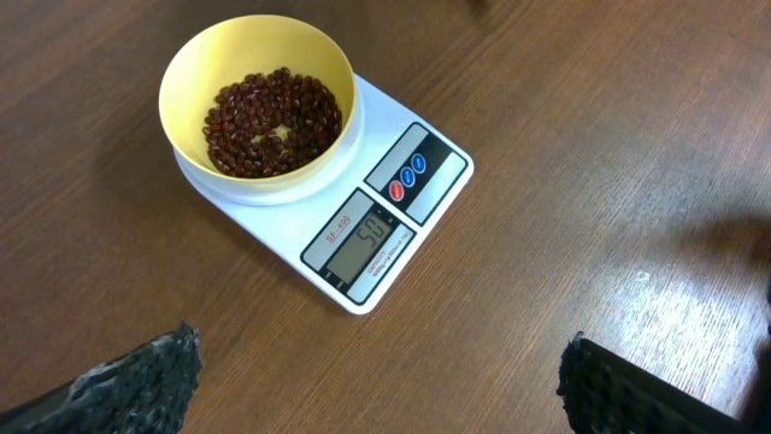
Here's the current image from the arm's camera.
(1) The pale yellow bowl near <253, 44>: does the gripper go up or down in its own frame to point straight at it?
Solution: up
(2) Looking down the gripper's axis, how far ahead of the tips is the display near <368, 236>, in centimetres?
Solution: approx. 17.9 centimetres
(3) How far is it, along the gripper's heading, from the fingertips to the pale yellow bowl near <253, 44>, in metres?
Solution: approx. 0.236 metres
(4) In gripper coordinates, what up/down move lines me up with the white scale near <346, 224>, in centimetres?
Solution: down 5.7 centimetres
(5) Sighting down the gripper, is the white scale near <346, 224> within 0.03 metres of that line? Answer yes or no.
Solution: no
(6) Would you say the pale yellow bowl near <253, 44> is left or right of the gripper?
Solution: left
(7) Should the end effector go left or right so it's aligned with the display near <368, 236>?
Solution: left
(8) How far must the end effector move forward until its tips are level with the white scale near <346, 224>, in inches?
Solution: approx. 7.1 inches
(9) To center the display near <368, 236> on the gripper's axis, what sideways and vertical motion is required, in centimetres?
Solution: left 1.2 centimetres, down 6.6 centimetres
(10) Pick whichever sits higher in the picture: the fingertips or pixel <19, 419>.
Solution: the fingertips
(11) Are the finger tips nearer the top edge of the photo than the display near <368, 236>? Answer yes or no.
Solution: no
